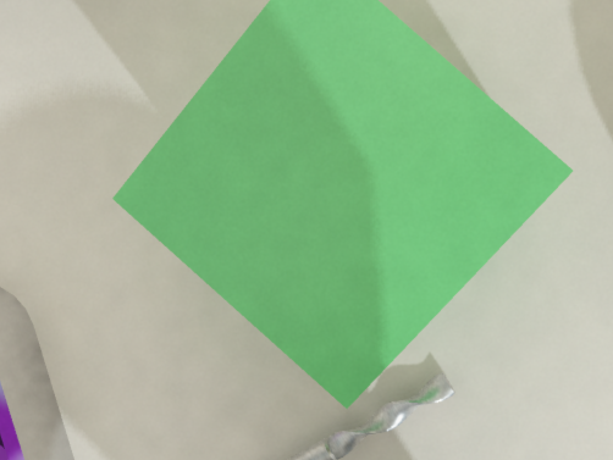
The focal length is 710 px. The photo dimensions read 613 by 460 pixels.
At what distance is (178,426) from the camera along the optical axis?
0.215 m

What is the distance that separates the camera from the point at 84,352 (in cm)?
21.7

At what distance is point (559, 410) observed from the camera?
0.636 feet

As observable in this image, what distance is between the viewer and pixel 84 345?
0.217m

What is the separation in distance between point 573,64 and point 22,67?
6.07 inches

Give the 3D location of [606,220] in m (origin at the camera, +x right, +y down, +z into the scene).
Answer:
(0.079, -0.003, 0.185)

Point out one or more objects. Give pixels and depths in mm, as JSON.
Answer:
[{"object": "block", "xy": [338, 178], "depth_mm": 133}]

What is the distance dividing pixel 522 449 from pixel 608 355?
3.6cm

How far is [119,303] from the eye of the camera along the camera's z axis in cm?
21.3

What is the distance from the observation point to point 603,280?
0.187 metres

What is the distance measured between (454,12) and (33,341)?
155mm

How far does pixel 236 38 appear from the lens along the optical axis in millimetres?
196

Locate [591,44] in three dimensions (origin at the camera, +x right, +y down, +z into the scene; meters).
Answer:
(0.073, -0.048, 0.179)

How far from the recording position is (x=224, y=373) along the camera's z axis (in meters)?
0.210
